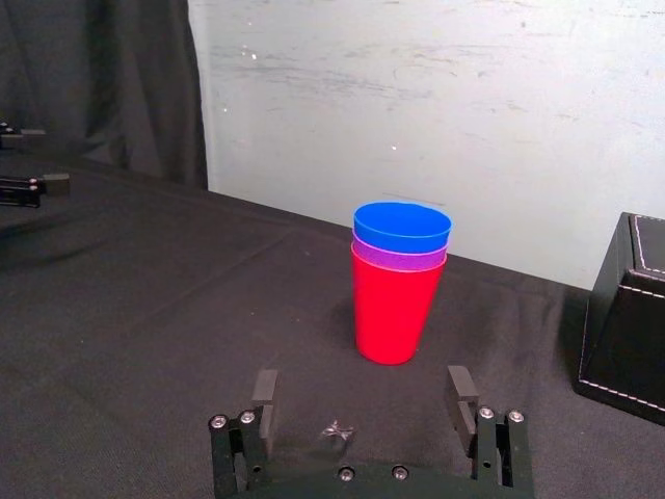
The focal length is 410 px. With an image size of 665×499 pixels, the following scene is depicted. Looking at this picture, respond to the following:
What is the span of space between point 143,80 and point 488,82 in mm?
662

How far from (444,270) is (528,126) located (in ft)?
1.163

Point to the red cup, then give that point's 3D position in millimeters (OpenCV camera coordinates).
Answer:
(391, 311), at (35, 36, 266)

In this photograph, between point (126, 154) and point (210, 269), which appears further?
point (126, 154)

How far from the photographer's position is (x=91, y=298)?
0.345m

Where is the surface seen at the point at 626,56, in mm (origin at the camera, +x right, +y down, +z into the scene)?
(392, -270, 549)

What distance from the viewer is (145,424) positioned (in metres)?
0.235

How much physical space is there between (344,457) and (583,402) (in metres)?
0.166

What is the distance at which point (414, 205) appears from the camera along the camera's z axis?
286 mm

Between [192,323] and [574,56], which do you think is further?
[574,56]

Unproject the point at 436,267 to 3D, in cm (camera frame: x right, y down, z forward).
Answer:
(6.3, 0.7, 25.5)

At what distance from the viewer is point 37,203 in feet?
1.097

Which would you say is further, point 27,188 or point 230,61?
point 230,61

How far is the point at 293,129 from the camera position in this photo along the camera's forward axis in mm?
833

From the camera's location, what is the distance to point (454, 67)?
651 millimetres

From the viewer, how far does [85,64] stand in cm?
75.1

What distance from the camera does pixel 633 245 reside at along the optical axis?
0.268m

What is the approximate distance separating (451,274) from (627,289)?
190 millimetres
